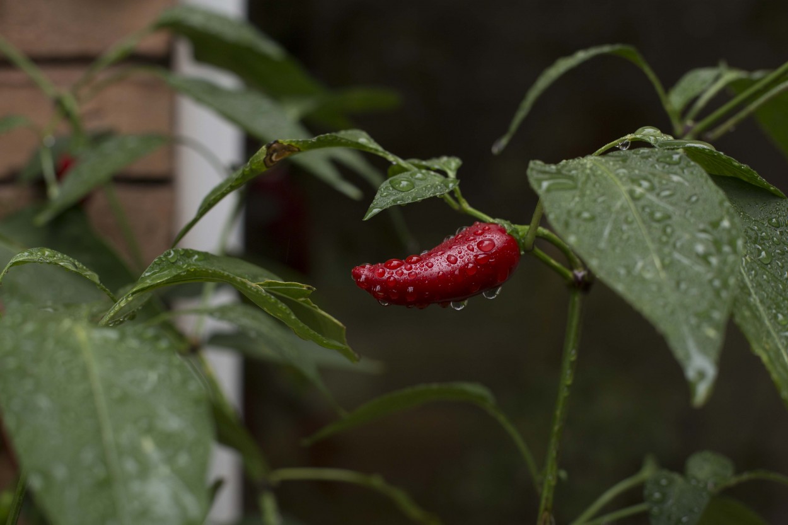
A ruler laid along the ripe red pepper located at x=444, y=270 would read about 4 centimeters.
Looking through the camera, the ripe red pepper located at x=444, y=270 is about 27 centimeters away.
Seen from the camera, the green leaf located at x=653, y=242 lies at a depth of 22 centimeters.
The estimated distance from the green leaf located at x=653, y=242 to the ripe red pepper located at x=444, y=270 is 7 centimeters.
